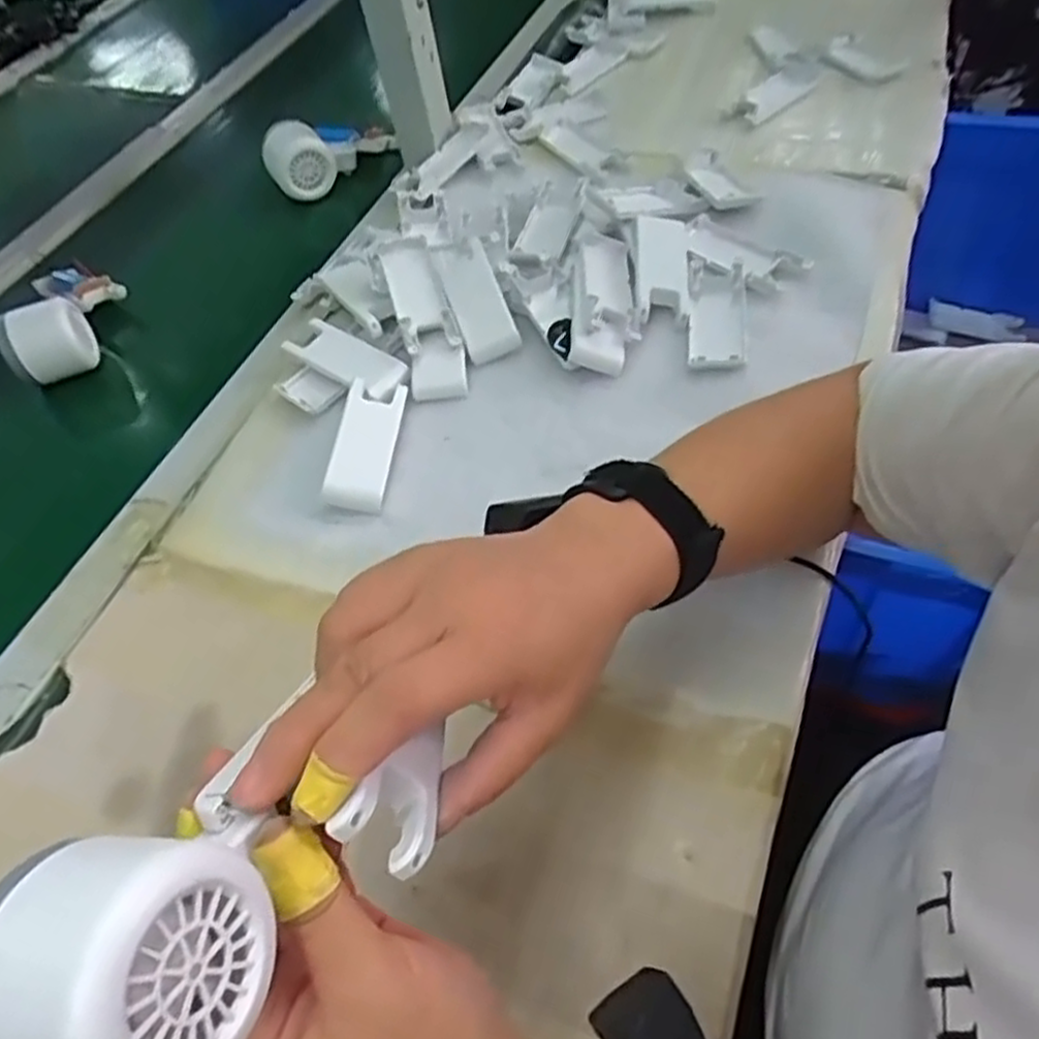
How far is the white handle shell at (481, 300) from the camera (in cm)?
58.7
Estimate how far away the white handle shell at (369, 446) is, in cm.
52.4
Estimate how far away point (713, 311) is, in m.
0.55
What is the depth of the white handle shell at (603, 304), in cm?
57.2
